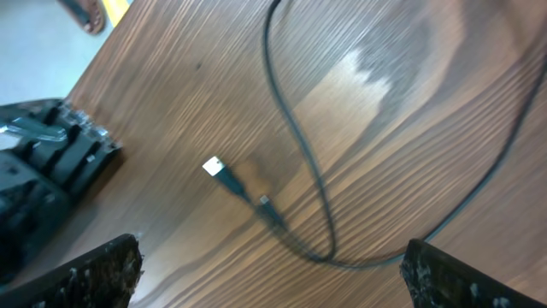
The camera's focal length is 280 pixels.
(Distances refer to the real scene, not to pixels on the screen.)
Euclidean pixel (x=180, y=127)–pixel (x=202, y=228) = 4 inches
pixel (x=202, y=228) z-depth = 10 inches
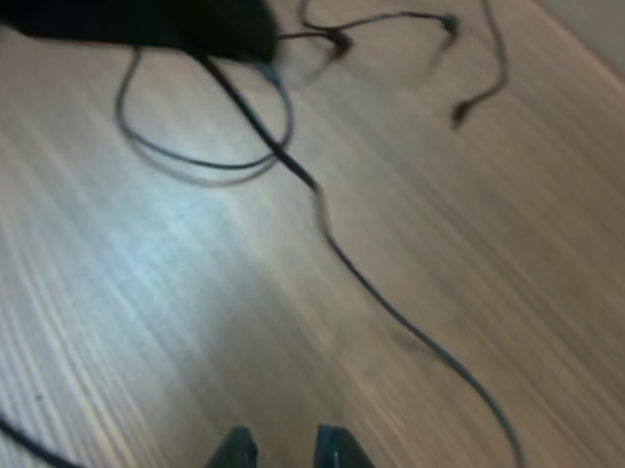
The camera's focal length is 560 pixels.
Euclidean pixel (x=584, y=174)–pixel (x=78, y=346) = 16 inches
pixel (x=584, y=174) z-depth = 19 inches
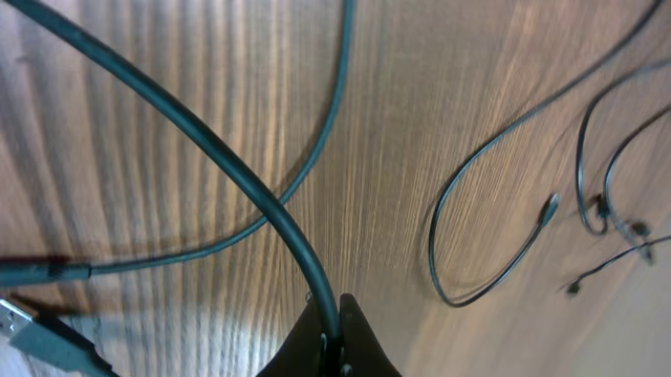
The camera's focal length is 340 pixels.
Euclidean pixel (x=143, y=159)–pixel (x=498, y=87) = 7 inches
pixel (x=135, y=339) z-depth = 7 inches
